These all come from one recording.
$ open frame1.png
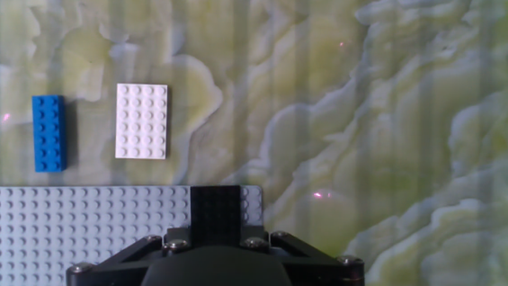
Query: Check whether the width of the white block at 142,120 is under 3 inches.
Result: Yes
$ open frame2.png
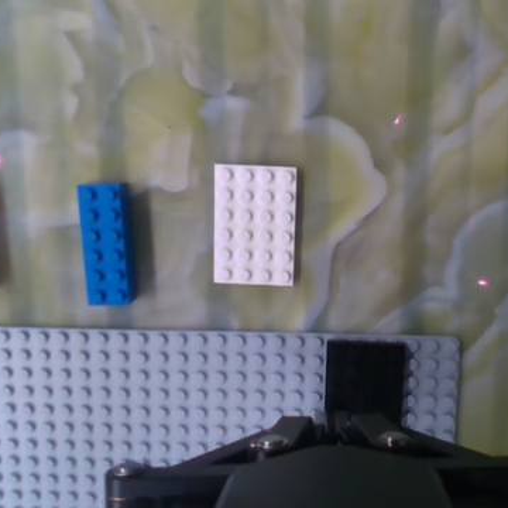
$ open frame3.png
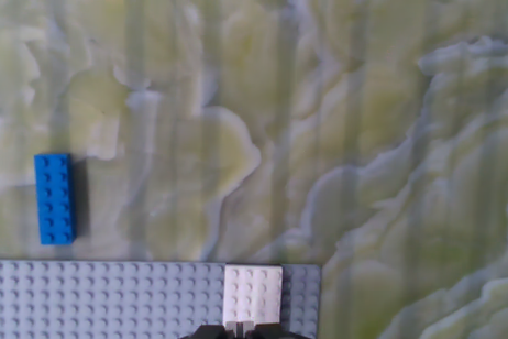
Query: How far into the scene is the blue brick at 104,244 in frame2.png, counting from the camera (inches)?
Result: 9.7 inches
